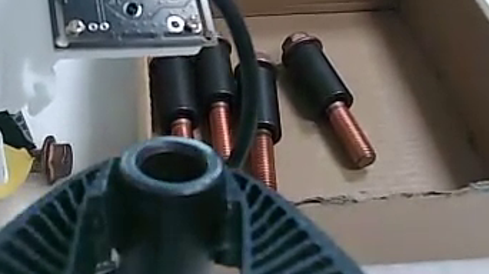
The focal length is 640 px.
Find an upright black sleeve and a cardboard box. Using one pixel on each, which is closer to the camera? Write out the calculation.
Upright black sleeve: at (170, 256), depth: about 12.0 cm
Cardboard box: at (463, 213), depth: about 22.0 cm
Comparison: 12.0 < 22.0
Closer: upright black sleeve
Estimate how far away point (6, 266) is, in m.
0.10
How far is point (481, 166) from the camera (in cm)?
27.3
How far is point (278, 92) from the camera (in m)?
0.30
